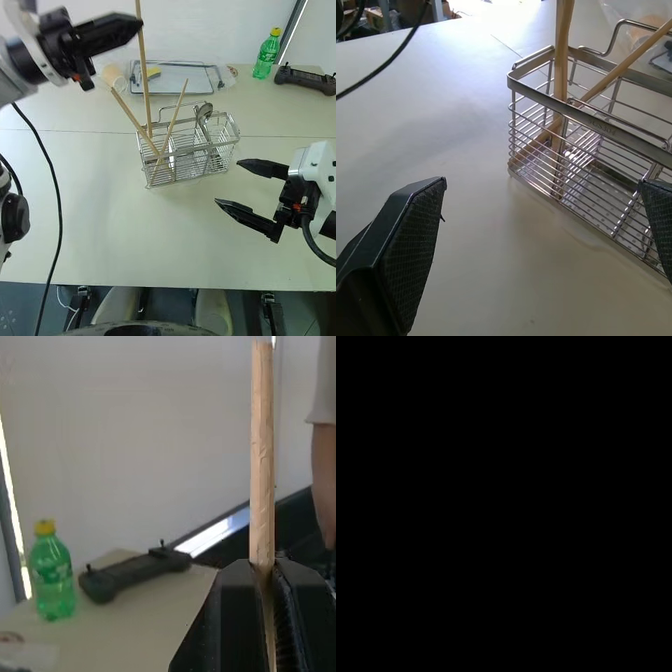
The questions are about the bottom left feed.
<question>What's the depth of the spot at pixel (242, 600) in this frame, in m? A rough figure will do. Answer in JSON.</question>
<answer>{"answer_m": 0.07}</answer>
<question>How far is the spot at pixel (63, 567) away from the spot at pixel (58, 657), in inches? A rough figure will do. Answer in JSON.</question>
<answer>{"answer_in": 5}</answer>
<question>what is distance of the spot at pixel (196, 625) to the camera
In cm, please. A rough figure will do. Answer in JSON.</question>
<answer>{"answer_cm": 7}</answer>
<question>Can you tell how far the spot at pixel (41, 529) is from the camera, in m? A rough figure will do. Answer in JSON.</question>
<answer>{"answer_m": 0.65}</answer>
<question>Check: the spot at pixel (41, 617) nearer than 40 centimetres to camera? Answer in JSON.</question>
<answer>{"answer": false}</answer>
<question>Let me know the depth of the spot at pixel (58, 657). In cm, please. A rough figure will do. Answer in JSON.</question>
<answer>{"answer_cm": 59}</answer>
